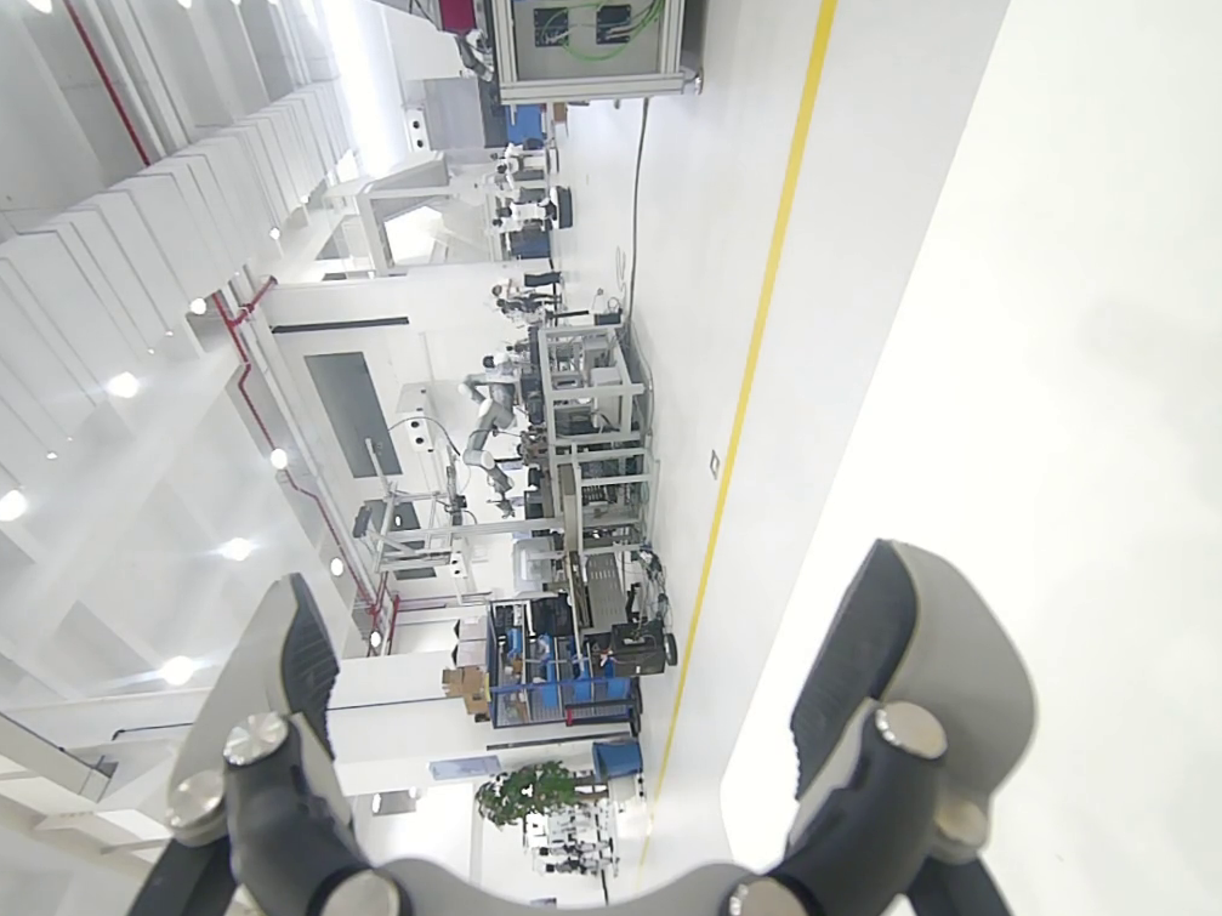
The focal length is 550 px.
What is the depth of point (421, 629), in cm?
714.5
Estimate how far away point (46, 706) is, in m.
4.344
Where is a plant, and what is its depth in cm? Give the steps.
Pixel: (541, 786)
Opposite edges: (479, 808), (574, 776)
Size in pixels = sqrt((574 - 479)^2 + (808 - 776)^2) = 100 px
Physical size ≈ 111.1 cm
Depth = focal length * physical size / size in pixels = 550 * 111.1 / 100 = 611.0 cm
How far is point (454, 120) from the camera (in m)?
5.736
